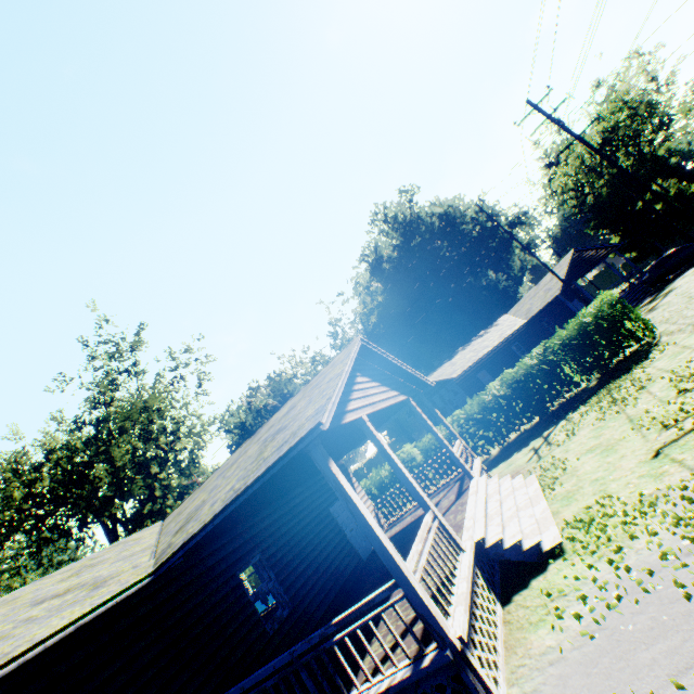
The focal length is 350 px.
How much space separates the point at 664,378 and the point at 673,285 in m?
18.3

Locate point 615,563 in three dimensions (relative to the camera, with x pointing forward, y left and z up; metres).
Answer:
(5.57, -4.31, -3.47)

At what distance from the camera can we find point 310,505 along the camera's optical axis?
490 inches

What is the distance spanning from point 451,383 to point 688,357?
18.9 m

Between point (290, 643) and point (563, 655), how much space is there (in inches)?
250

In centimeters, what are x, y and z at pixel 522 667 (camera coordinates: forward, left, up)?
(509, -257, -470)

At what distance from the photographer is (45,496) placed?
104 ft

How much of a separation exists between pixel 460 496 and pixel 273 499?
5916mm

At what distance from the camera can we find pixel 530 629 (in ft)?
18.4

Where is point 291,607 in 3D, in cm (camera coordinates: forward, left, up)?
(905, 146, -681)

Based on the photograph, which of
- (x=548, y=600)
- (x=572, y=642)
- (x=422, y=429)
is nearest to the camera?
(x=572, y=642)

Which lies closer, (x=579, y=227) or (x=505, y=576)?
(x=505, y=576)

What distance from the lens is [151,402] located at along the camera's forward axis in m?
30.0

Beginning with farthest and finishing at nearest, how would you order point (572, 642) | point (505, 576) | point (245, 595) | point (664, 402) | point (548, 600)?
1. point (664, 402)
2. point (245, 595)
3. point (505, 576)
4. point (548, 600)
5. point (572, 642)

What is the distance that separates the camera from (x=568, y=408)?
15.2 metres

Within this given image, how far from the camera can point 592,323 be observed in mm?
15992

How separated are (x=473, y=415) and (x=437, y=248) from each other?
36.0 metres

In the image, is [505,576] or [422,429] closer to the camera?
[505,576]

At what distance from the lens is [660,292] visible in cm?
2470

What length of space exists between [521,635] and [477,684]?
4.90ft

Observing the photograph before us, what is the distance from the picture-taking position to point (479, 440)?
57.5 feet

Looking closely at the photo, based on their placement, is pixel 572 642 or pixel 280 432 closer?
pixel 572 642

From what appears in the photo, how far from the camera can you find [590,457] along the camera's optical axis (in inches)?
377
